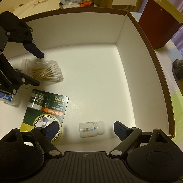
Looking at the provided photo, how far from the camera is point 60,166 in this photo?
4.3 centimetres

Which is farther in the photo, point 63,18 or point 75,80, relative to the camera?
point 75,80

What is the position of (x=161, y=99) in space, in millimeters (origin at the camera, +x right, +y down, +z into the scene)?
(105, 11, 132)

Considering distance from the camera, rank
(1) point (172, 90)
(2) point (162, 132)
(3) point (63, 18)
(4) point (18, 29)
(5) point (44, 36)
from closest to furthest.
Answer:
(2) point (162, 132)
(4) point (18, 29)
(3) point (63, 18)
(5) point (44, 36)
(1) point (172, 90)

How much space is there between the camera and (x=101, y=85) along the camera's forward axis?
9.22 inches

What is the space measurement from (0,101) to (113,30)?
0.34 metres

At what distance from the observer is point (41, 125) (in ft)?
0.63

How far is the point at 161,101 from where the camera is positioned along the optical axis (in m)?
0.13

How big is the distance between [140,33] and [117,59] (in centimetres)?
10.7

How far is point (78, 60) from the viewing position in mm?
248

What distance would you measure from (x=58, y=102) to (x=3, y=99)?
5.27 inches

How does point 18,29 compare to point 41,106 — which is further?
point 41,106

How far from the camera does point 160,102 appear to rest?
0.14 m

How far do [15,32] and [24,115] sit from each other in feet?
0.56

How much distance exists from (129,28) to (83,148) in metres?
0.27

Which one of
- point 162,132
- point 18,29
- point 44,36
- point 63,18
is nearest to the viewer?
point 162,132

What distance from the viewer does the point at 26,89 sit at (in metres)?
0.21

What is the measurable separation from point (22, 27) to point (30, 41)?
0.04 m

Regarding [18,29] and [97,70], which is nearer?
[18,29]

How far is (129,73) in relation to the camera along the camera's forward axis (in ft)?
0.75

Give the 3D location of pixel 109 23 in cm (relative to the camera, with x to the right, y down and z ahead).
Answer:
(4.3, -15.4, 20.0)

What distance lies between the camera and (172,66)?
0.27m

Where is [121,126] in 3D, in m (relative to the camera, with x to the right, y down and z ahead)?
(0.035, 0.041, 0.116)
